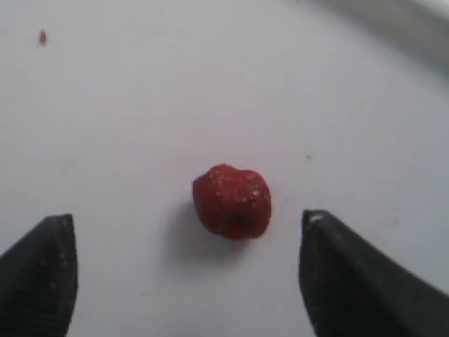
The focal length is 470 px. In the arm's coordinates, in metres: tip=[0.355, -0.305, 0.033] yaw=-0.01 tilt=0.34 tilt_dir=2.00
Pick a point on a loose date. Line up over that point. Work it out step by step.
Loose date: pixel (232, 201)
Where the gripper would land: (200, 218)
Gap right in the image: about 0.010 m
Gap up in the image: about 0.006 m
Image right, in the arm's axes = (cos(yaw), sin(yaw)) = (cos(-0.01), sin(-0.01)) = (1.000, -0.010)
Image up, in the arm's axes = (-sin(yaw), cos(yaw)) = (0.010, 1.000)
Move = gap right * image right + gap up * image up = 0.010 * (1.000, -0.010) + 0.006 * (0.010, 1.000) = (0.010, 0.006) m
Goal = tip + move = (0.355, -0.305) + (0.010, 0.006) = (0.365, -0.299) m
Length of the move = sqrt(0.010^2 + 0.006^2) = 0.012 m
Lined up to begin with (within 0.02 m)? 0.012 < 0.02, so yes
